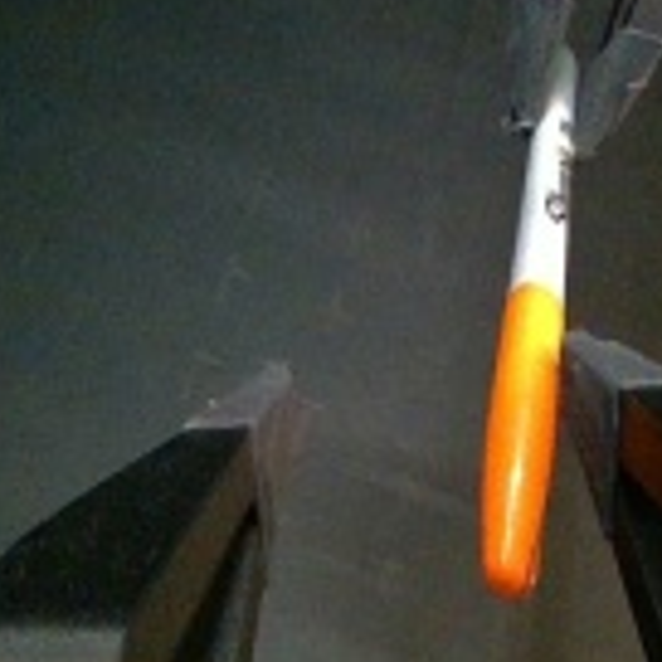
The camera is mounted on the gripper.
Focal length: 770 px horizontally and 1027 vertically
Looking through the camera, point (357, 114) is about 43 cm away.
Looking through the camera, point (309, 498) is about 33 cm away.
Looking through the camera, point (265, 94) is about 43 cm away.
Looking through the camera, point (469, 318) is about 38 cm away.
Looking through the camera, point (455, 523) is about 33 cm away.
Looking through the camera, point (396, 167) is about 42 cm away.
